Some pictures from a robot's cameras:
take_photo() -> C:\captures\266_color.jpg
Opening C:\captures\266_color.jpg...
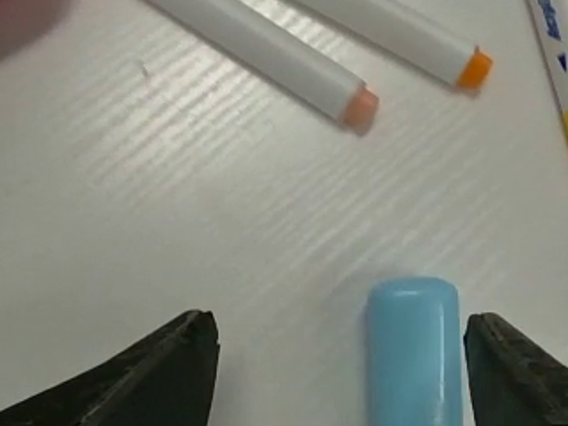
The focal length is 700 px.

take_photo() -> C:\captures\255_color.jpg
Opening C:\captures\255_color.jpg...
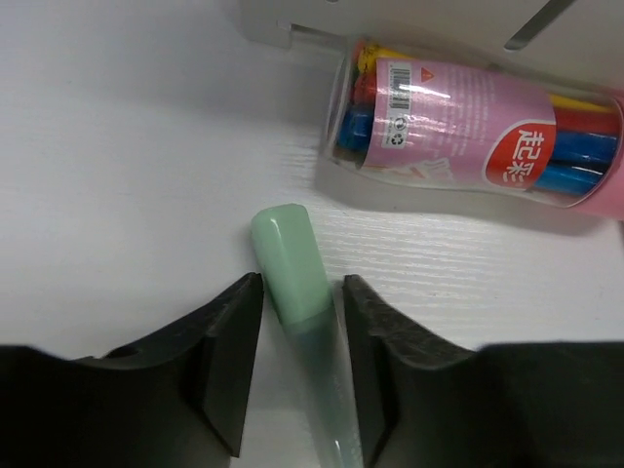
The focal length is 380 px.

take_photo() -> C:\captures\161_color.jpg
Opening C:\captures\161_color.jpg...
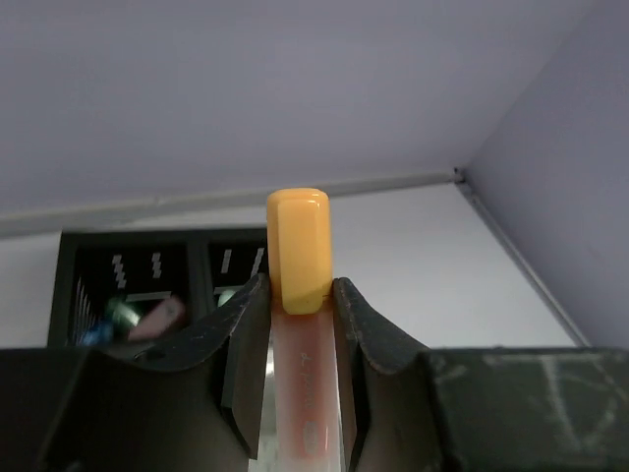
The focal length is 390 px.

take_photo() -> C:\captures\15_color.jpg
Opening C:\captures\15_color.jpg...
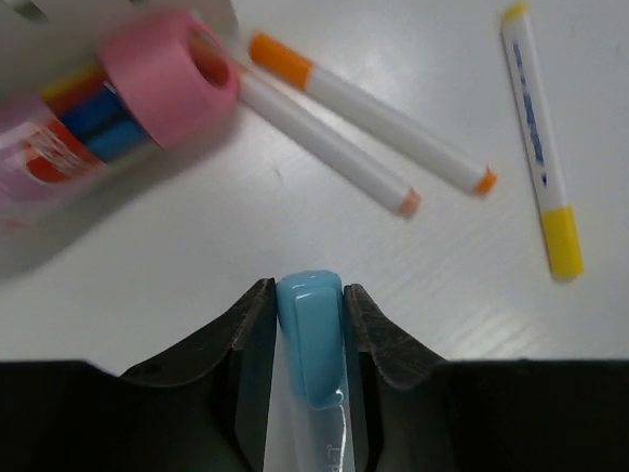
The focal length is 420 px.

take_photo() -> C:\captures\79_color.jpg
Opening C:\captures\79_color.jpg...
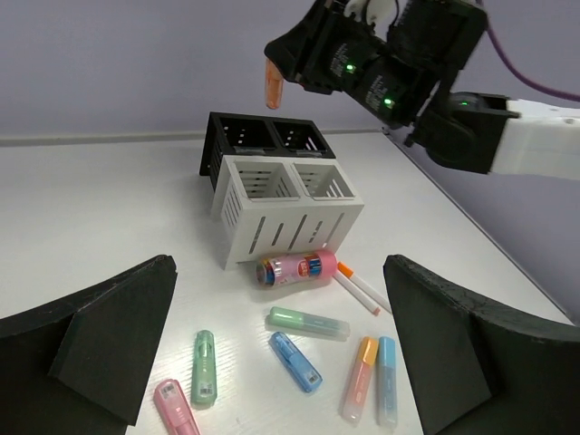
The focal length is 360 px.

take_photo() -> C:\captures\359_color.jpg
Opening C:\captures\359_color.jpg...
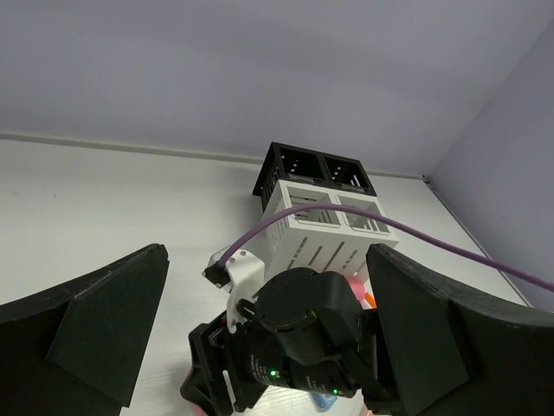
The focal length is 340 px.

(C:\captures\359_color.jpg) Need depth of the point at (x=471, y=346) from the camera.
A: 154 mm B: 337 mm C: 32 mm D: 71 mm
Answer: D
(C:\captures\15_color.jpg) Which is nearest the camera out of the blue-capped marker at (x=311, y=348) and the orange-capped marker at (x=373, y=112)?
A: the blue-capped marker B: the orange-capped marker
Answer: A
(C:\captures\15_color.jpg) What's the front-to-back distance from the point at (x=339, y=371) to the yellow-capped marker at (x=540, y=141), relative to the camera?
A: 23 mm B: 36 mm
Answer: B
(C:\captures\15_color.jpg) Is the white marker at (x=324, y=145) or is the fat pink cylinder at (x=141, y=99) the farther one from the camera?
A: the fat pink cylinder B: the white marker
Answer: B
